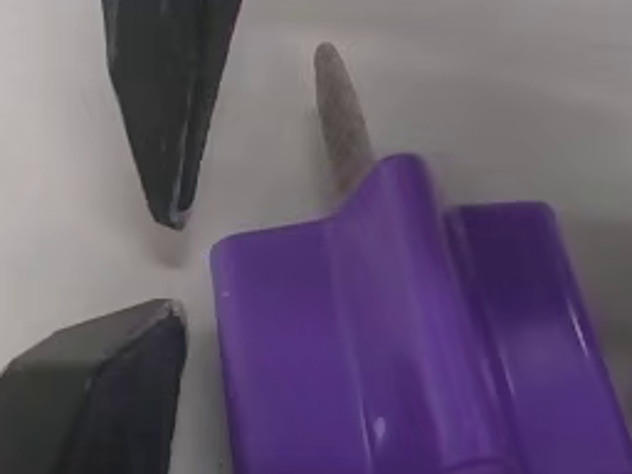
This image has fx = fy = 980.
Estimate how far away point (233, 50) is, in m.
0.118
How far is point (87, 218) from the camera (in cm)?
10.7
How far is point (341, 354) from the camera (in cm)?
8.2
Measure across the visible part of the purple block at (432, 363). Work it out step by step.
Real size ≈ 3.2 cm
Opposite edges: (230, 433), (585, 312)
Apparent size = sqrt((585 - 230)^2 + (433 - 312)^2) = 375 px
